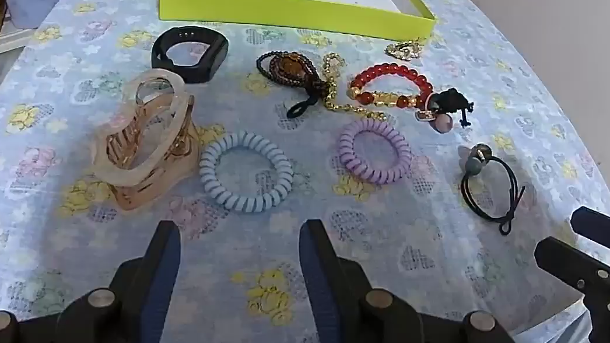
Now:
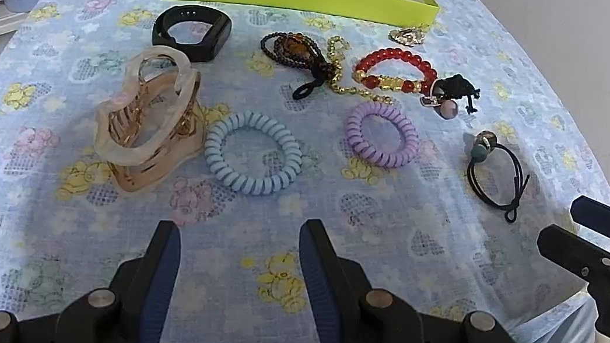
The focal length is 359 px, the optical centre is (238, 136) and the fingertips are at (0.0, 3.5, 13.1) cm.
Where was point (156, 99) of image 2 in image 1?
[154, 120]
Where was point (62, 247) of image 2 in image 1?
[64, 261]
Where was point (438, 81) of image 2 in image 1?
[433, 96]
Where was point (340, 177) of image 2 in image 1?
[331, 194]
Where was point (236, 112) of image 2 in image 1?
[230, 132]
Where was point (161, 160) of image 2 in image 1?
[157, 179]
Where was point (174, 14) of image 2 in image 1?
[173, 35]
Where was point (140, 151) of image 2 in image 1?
[137, 172]
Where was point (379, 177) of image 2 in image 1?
[371, 193]
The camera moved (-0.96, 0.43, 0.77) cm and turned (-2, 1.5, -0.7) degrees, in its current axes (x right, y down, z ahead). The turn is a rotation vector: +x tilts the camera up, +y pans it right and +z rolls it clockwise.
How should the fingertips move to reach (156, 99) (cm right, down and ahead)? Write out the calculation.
In image 1: (154, 120)
Lens distortion: small
Corrected for the turn = (154, 120) rotated by (2, -1.5, 0.7) degrees = (144, 106)
Disparity in x = 144 - 156 = -12 px
Pixels from centre = 144 - 238 = -94 px
Depth = (focal length * move right - pixels from centre * move ahead) / disparity = (359 * (-0.96) - (-94) * 0.77) / (-12) = (-344.64 - (-72.38)) / (-12) = -272.26 / (-12) = 22.7 cm
Right of the camera = (x - centre x) * depth / focal length = (156 - 238) * 22.7 / 359 = -5.2 cm
Down from the camera = (y - centre y) * depth / focal length = (99 - 136) * 22.7 / 359 = -2.3 cm
Offset = (right, down, depth) - fingertips = (-5.2, -2.3, 22.7) - (0.0, 3.5, 13.1) = (-5.2, -5.8, 9.6) cm
If I closed now, would that point be between the fingertips? no
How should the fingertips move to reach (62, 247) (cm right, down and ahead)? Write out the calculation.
In image 1: (64, 261)
Lens distortion: too large to triangulate
Estimated depth ~ 15.1 cm
Right of the camera ~ -8.4 cm
Down from the camera ~ 5.3 cm
Offset = (right, down, depth) - fingertips = (-8.4, 5.3, 15.1) - (0.0, 3.5, 13.1) = (-8.4, 1.8, 2.0) cm
If I closed now, would that point be between the fingertips? no
